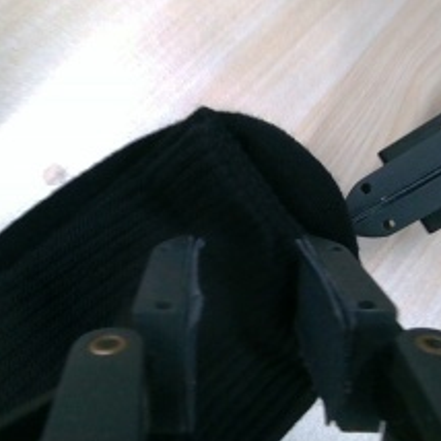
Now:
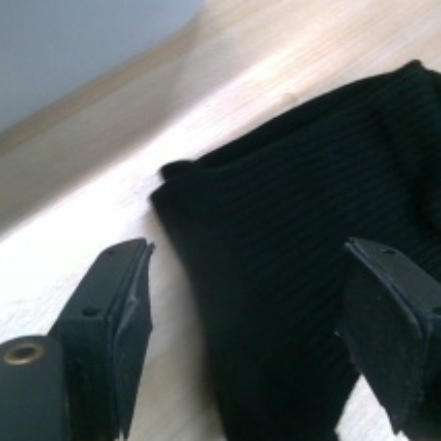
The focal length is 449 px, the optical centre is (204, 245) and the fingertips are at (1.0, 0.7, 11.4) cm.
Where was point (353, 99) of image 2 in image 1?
[126, 175]
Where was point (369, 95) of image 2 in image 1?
[146, 167]
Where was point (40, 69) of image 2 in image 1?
out of view
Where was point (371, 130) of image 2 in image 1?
[157, 218]
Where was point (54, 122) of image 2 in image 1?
out of view
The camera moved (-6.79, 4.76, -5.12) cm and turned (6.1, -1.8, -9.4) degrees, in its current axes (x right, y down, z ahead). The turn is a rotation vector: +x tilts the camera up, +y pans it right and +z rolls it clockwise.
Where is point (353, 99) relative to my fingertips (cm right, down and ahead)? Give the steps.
Same point in image 1: (126, 175)
Lens distortion: small
With the camera's turn undone = (126, 175) rotated by (-6.1, 1.8, 9.4) degrees = (150, 213)
Parallax in x = 150 - 353 = -203 px
Pixels from centre = 150 - 204 = -54 px
Depth = (focal length * move right - pixels from centre * move ahead) / parallax = (449 * (-6.79) - (-54) * (-5.12)) / (-203) = (-3048.71 - 276.48) / (-203) = -3325.19 / (-203) = 16.4 cm
Right of the camera = (x - centre x) * depth / focal length = (353 - 204) * 16.4 / 449 = 5.4 cm
Down from the camera = (y - centre y) * depth / focal length = (99 - 245) * 16.4 / 449 = -5.3 cm
From the fingertips = (right, down, depth) - fingertips = (5.4, -5.3, 16.4) - (1.0, 0.7, 11.4) = (4.4, -6.0, 5.0) cm
Between the fingers? no
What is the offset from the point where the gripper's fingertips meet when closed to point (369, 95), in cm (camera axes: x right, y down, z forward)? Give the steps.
Same point in image 1: (146, 167)
Lens distortion: small
With the camera's turn undone = (146, 167) rotated by (-6.1, 1.8, 9.4) degrees = (170, 208)
Parallax in x = 170 - 369 = -199 px
Pixels from centre = 170 - 204 = -34 px
Depth = (focal length * move right - pixels from centre * move ahead) / parallax = (449 * (-6.79) - (-34) * (-5.12)) / (-199) = (-3048.71 - 174.08) / (-199) = -3222.79 / (-199) = 16.2 cm
Right of the camera = (x - centre x) * depth / focal length = (369 - 204) * 16.2 / 449 = 6.0 cm
Down from the camera = (y - centre y) * depth / focal length = (95 - 245) * 16.2 / 449 = -5.4 cm
From the fingertips = (right, down, depth) - fingertips = (6.0, -5.4, 16.2) - (1.0, 0.7, 11.4) = (5.0, -6.1, 4.8) cm
Between the fingers? no
